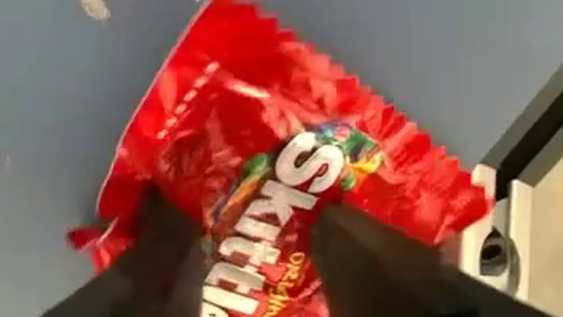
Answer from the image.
Work out how far the point at (158, 255) is from the camera's viewpoint. Use meters.

Estimated at 0.075m.

What depth does the camera see the point at (445, 279) at? Use meters.

About 0.073m from the camera.

How far does the point at (472, 56) lie from the point of view of this shot? Use meters.

Maybe 0.100m.

Please tell me the depth of the point at (549, 35) as seen from the camera. Use meters.

The camera is 0.100m from the point at (549, 35).

Tell me how far into the scene the point at (93, 316) sits, measured from the camera. Use meters.

Maybe 0.059m.

is the point at (472, 300) nearer to camera compared to the point at (102, 104)

yep

need distance the point at (472, 300) to the point at (93, 316)
Use meters.

Approximately 0.046m.

